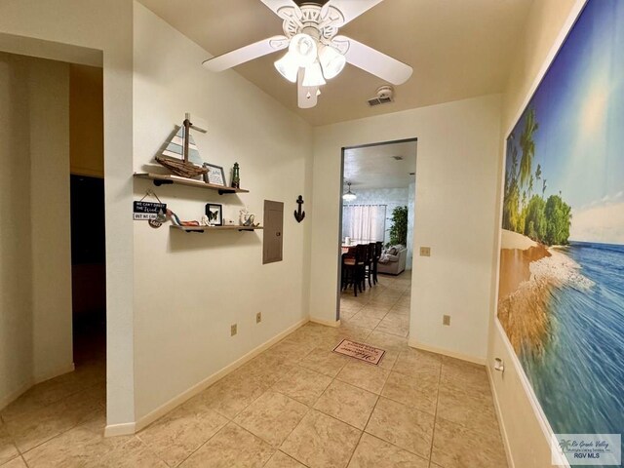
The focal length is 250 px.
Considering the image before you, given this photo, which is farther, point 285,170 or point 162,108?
point 285,170

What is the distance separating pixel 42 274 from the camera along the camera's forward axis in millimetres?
2018

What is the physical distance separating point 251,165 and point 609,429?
2.51 m

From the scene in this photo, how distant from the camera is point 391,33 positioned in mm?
1687

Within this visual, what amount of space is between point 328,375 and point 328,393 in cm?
23

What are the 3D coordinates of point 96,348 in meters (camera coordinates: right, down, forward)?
(-2.25, 1.20, 2.60)

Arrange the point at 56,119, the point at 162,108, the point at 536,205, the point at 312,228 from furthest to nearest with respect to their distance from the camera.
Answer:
the point at 312,228, the point at 56,119, the point at 162,108, the point at 536,205

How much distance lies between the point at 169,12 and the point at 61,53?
67 centimetres

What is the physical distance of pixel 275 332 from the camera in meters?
2.84

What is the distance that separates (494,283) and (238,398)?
2.41 metres

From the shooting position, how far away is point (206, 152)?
6.50ft

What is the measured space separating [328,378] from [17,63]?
342cm

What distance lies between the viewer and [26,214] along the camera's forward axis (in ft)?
6.26

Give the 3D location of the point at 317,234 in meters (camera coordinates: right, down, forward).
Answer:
(0.07, 0.01, 3.42)

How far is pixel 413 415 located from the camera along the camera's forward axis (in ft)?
5.97

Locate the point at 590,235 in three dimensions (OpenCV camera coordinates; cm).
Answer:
(81, 0, 73)

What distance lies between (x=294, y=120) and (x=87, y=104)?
93.4 inches

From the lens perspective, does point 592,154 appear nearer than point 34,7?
Yes

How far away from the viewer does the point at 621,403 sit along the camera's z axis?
583 millimetres

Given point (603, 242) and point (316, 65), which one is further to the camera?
point (316, 65)

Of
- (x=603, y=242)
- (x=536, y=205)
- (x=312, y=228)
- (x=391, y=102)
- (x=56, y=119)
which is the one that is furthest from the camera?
(x=312, y=228)

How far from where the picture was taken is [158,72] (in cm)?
164

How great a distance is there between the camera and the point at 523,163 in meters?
1.44
